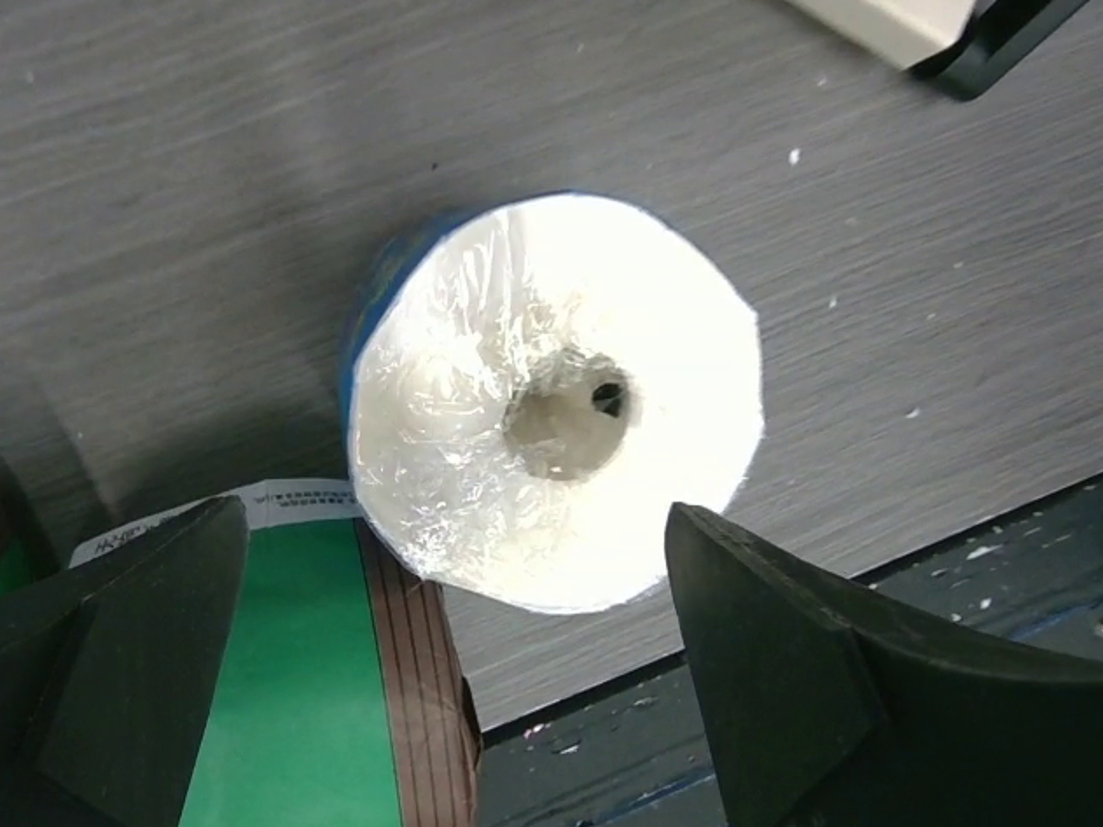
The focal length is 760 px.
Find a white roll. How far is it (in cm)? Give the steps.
Location: (551, 376)
Opposite edges: (553, 196), (553, 612)
Size in the image = 612 - 196 = 416 px
True size ~ 10.7 cm
Depth = focal length * true size / size in the image = 760 * 10.7 / 416 = 19.5 cm
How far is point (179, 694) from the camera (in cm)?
11.4
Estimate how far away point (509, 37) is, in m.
0.265
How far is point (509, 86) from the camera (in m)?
0.269
